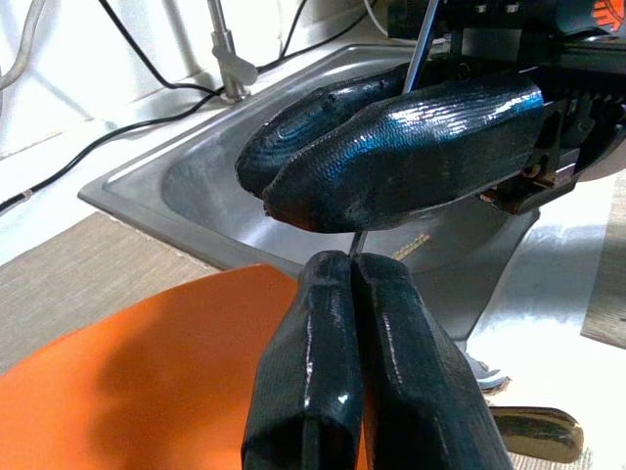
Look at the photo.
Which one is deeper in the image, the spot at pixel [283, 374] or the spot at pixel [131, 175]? the spot at pixel [131, 175]
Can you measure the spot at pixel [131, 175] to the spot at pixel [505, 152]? approximately 16.4 inches
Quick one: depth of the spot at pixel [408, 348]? approximately 2.5 inches
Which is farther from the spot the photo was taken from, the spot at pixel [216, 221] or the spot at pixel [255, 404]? the spot at pixel [216, 221]
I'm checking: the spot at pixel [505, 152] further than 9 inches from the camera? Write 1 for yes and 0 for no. 0
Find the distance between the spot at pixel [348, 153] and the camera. approximately 3.3 inches
